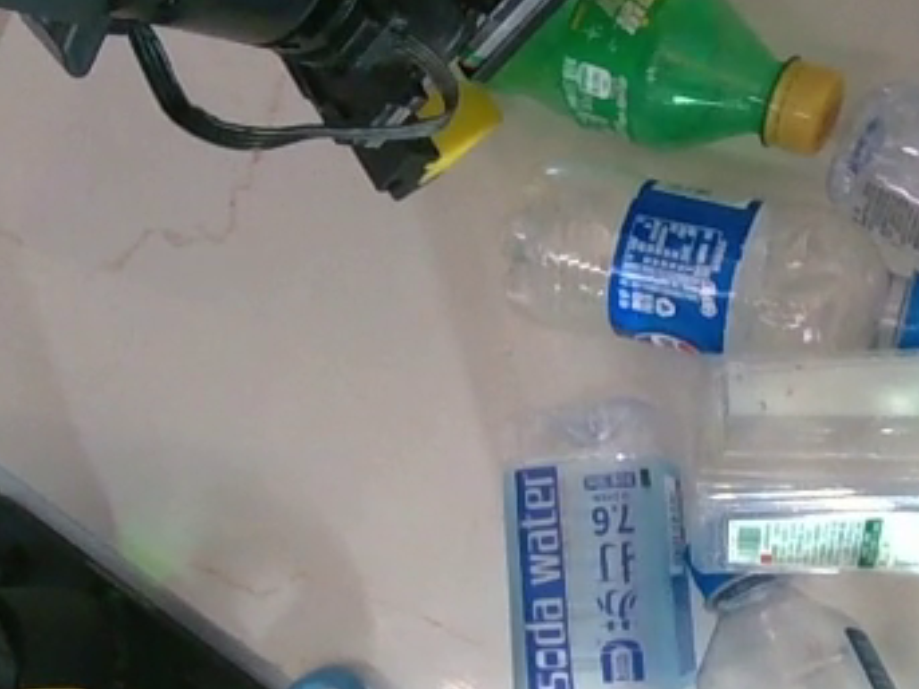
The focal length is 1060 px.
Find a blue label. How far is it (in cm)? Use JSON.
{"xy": [684, 239], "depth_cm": 34.5}
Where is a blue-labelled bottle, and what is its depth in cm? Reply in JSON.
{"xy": [601, 593], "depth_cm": 33.7}
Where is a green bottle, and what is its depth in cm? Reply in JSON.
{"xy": [649, 57], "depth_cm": 36.4}
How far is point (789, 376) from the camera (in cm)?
33.7
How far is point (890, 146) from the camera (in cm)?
34.1
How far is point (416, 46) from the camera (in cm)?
30.3
